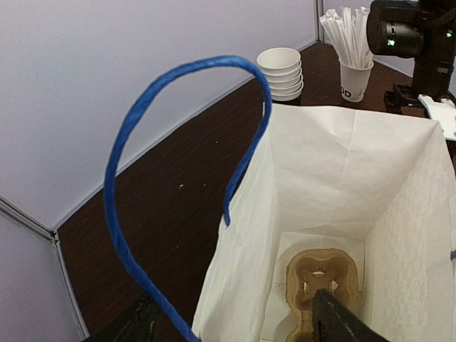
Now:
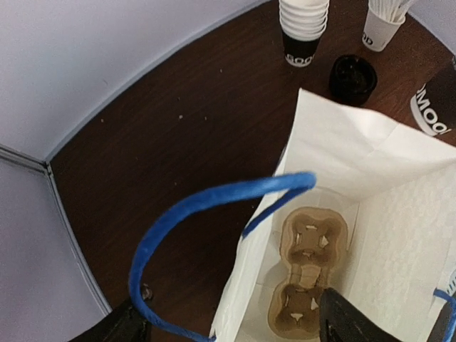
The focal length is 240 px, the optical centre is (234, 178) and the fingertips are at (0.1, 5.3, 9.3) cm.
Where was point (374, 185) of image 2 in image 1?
[371, 208]
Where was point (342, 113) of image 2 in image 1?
[305, 115]
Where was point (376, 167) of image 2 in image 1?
[361, 176]
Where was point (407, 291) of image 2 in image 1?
[426, 281]
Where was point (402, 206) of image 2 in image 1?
[401, 214]
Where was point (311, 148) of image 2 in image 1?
[294, 175]
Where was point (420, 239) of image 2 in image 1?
[422, 226]
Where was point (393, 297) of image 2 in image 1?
[414, 300]
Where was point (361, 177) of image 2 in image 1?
[354, 200]
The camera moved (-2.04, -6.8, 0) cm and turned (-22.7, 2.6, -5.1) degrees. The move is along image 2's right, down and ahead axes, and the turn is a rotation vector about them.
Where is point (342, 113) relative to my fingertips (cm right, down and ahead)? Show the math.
Same point in image 1: (305, 115)
Lens distortion: large, but it mostly cancels out here
Corrected for the turn = (305, 115) rotated by (22.7, -2.6, 5.1) degrees = (318, 5)
Shift in y = 5 − 113 = -108 px
Pixels from centre = 5 − 178 = -173 px
Depth = (focal length × move down − pixels from centre × move ahead) / shift = (240 × (-6.8) − (-173) × 0) / (-108) = (-1632 − 0) / (-108) = -1632 / (-108) = 15.1 cm
Right of the camera ≈ 7.5 cm
Down from the camera ≈ -4.5 cm
Offset = (right, down, depth) − fingertips = (7.5, -4.5, 15.1) − (0.1, 5.3, 9.3) = (7.4, -9.8, 5.8) cm
If I closed now, would that point be between the fingertips? no
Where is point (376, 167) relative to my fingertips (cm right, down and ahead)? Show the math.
Same point in image 1: (361, 176)
Lens distortion: large, but it mostly cancels out here
Corrected for the turn = (361, 176) rotated by (22.7, -2.6, 5.1) degrees = (360, 89)
Shift in y = 89 − 167 = -78 px
Pixels from centre = 89 − 178 = -89 px
Depth = (focal length × move down − pixels from centre × move ahead) / shift = (240 × (-6.8) − (-89) × 0) / (-78) = (-1632 − 0) / (-78) = -1632 / (-78) = 20.9 cm
Right of the camera ≈ 14.1 cm
Down from the camera ≈ -1.1 cm
Offset = (right, down, depth) − fingertips = (14.1, -1.1, 20.9) − (0.1, 5.3, 9.3) = (14.0, -6.4, 11.6) cm
If I closed now, would that point be between the fingertips? no
